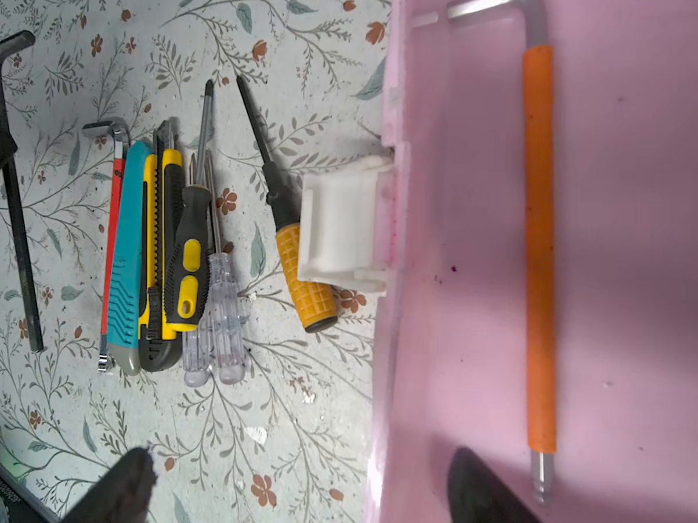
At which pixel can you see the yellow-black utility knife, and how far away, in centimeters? <159, 246>, 27.1cm
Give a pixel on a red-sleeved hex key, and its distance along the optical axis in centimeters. <112, 246>, 29.8cm
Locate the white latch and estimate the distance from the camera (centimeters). <342, 223>, 17.4cm
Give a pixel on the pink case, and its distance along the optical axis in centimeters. <666, 211>, 15.0cm
